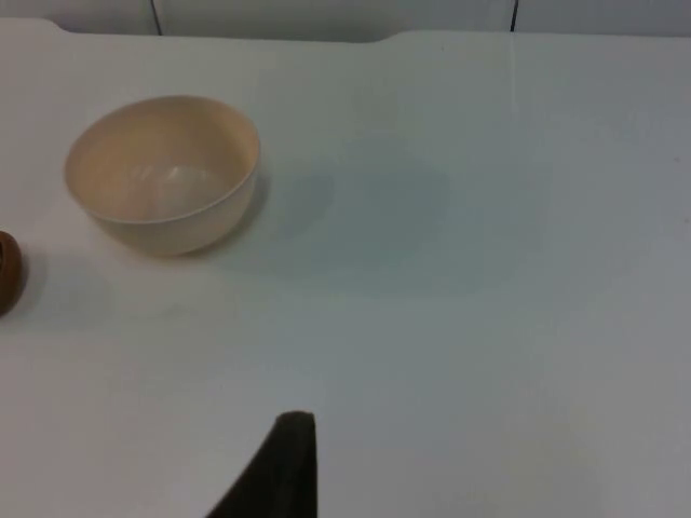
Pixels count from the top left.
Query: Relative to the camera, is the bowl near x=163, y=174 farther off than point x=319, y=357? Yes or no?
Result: Yes.
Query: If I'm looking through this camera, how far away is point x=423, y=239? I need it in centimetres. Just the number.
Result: 52.5
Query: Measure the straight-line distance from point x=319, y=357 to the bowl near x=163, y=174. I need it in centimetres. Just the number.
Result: 22.9
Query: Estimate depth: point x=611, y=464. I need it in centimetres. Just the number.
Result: 40.0
